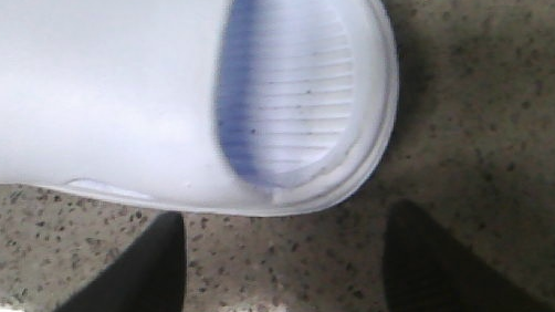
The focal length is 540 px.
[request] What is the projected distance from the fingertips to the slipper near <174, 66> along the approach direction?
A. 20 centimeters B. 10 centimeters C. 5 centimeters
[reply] C
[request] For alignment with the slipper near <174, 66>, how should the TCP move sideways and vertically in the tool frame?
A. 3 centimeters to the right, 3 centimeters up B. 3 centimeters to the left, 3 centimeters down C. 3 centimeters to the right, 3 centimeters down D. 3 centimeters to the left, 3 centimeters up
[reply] D
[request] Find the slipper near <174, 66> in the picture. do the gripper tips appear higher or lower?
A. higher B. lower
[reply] B
